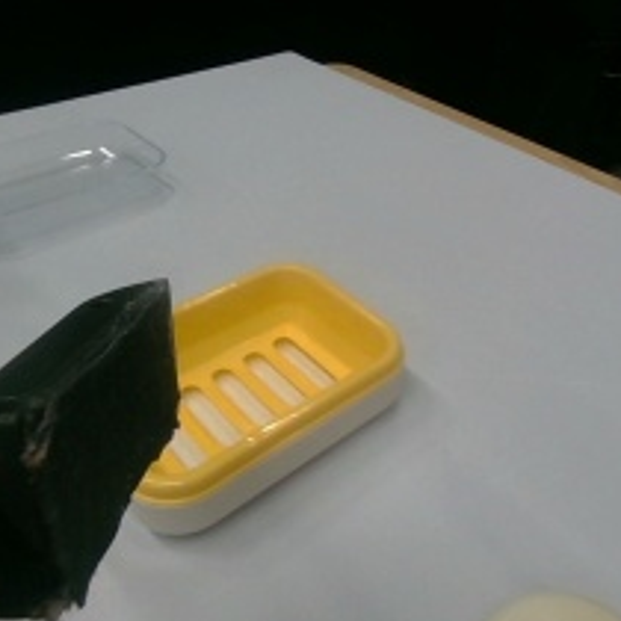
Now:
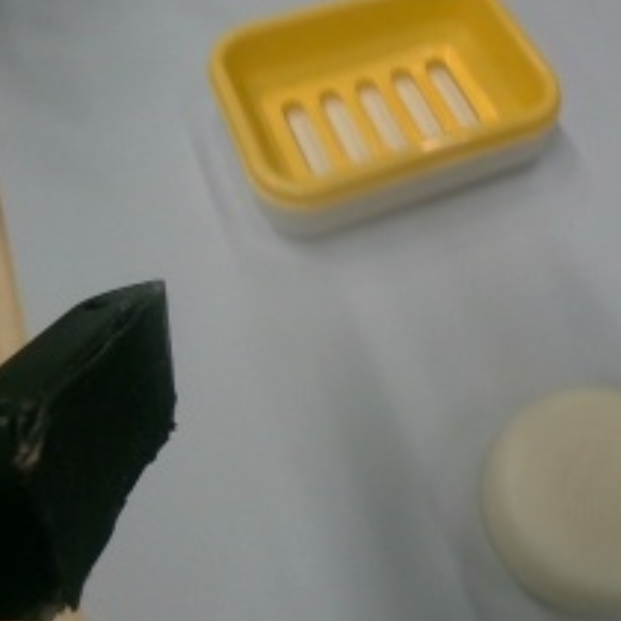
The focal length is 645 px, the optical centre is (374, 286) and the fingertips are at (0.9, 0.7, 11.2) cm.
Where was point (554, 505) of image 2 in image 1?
out of view
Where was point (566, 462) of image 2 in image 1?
out of view
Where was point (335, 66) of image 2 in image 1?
[189, 364]
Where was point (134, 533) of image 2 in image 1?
out of view
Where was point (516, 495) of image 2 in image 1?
out of view
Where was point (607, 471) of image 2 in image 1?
out of view
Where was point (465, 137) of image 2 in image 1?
[328, 395]
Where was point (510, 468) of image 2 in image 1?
out of view
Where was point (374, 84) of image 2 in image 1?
[229, 371]
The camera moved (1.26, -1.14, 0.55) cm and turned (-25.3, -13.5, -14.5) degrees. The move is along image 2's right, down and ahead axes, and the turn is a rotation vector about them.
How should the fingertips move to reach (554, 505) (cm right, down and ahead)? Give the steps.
In image 1: out of view, so can't triangulate
Depth by eye ≈ 18.5 cm
Right of the camera = (x - centre x) × depth / focal length = (554 - 374) × 18.5 / 645 = 5.2 cm
Down from the camera = (y - centre y) × depth / focal length = (505 - 286) × 18.5 / 645 = 6.3 cm
From the fingertips = (right, down, depth) - fingertips = (5.2, 6.3, 18.5) - (0.9, 0.7, 11.2) = (4.3, 5.6, 7.3) cm
Is that point where the fingertips would close? no
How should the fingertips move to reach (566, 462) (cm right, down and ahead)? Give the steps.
In image 1: out of view, so can't triangulate
Depth by eye ≈ 19.1 cm
Right of the camera = (x - centre x) × depth / focal length = (566 - 374) × 19.1 / 645 = 5.7 cm
Down from the camera = (y - centre y) × depth / focal length = (462 - 286) × 19.1 / 645 = 5.2 cm
From the fingertips = (right, down, depth) - fingertips = (5.7, 5.2, 19.1) - (0.9, 0.7, 11.2) = (4.8, 4.5, 7.9) cm
Is that point where the fingertips would close? no
